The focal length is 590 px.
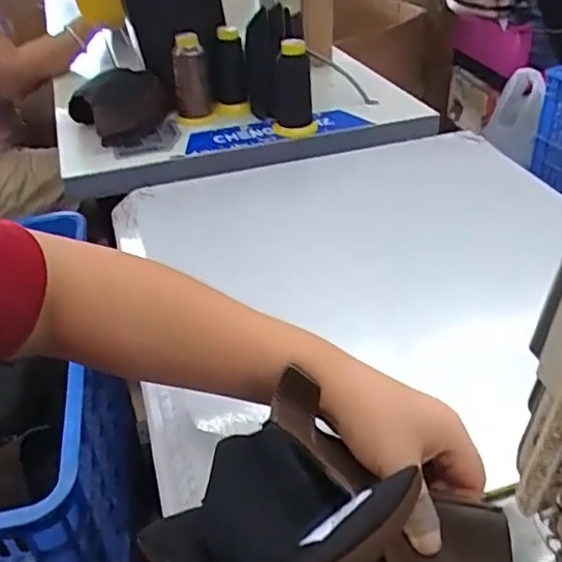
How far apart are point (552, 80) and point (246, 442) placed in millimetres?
1228

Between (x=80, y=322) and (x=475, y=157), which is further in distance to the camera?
(x=475, y=157)

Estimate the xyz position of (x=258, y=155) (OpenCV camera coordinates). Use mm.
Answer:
(-29, -165, 775)

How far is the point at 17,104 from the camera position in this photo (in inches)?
43.24

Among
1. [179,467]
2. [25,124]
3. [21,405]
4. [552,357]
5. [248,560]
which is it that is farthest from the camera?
[25,124]

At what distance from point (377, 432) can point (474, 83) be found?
152.7 centimetres

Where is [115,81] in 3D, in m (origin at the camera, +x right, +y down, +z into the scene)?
(-0.234, -0.282, 0.834)

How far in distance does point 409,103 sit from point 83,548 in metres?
0.710

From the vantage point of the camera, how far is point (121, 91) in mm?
826

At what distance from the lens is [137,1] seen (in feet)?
2.471

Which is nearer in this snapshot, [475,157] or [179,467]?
[179,467]

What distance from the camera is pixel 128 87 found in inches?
32.50

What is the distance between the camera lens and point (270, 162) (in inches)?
30.99

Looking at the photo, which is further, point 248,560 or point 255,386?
point 255,386

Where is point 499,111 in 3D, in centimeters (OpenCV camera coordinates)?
(59.1, -45.9, 159.7)

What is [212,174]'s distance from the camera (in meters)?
0.770

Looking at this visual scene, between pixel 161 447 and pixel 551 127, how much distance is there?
1.251 meters

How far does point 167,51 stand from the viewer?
2.602ft

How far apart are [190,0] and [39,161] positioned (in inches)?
19.43

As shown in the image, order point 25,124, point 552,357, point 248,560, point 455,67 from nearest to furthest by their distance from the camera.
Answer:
point 552,357, point 248,560, point 25,124, point 455,67

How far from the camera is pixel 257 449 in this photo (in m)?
0.329

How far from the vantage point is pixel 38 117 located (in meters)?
1.122

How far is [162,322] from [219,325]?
3.8 cm
